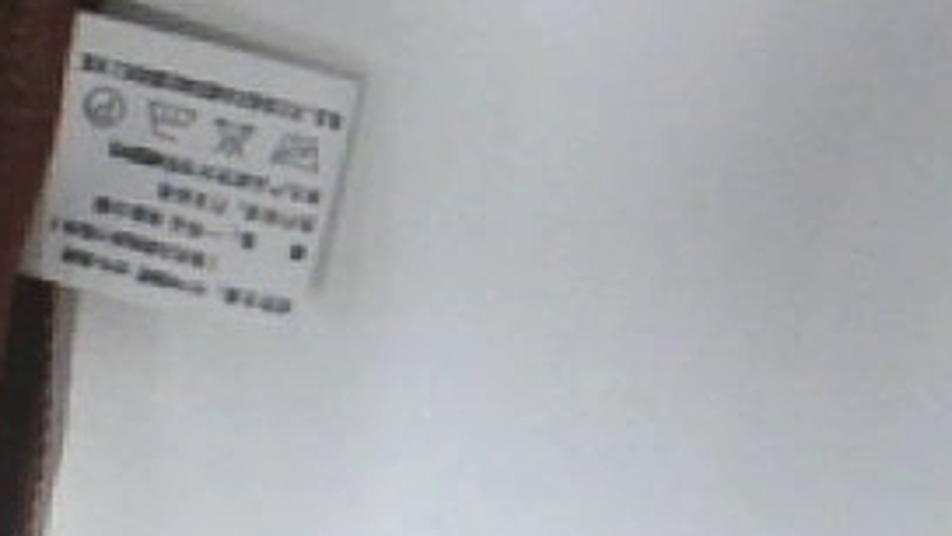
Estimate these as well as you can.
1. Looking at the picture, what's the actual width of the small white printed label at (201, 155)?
26 mm.
